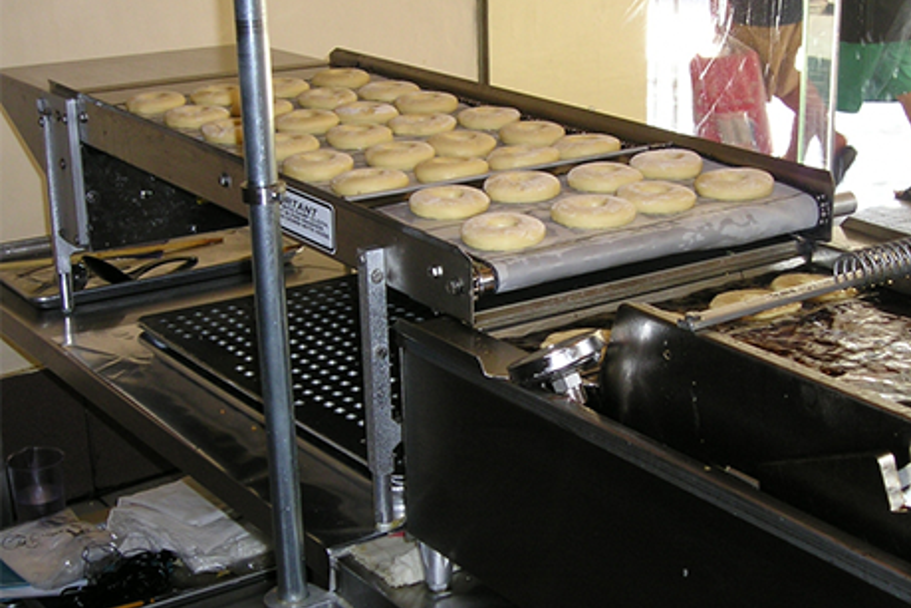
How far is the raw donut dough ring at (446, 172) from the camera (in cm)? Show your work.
Edge pixels: (414, 171), (488, 167)
Actual size ≈ 10.0 cm
Apparent size = √((488 - 414)² + (171 - 167)²) = 74 px
Focal length ≈ 1220 px
Depth = focal length · actual size / apparent size = 1220 · 10.0 / 74 = 164.9 cm
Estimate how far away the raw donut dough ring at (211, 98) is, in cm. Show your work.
Edge pixels: (190, 93), (239, 104)
Actual size ≈ 8.2 cm
Apparent size = √((239 - 190)² + (104 - 93)²) = 50 px
Depth = focal length · actual size / apparent size = 1220 · 8.2 / 50 = 200.1 cm
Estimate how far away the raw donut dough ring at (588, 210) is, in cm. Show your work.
Edge pixels: (550, 212), (636, 212)
Actual size ≈ 10.2 cm
Apparent size = 636 - 550 = 86 px
Depth = focal length · actual size / apparent size = 1220 · 10.2 / 86 = 144.7 cm
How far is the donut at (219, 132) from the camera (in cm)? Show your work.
Edge pixels: (200, 132), (242, 132)
Actual size ≈ 5.9 cm
Apparent size = 242 - 200 = 42 px
Depth = focal length · actual size / apparent size = 1220 · 5.9 / 42 = 171.4 cm
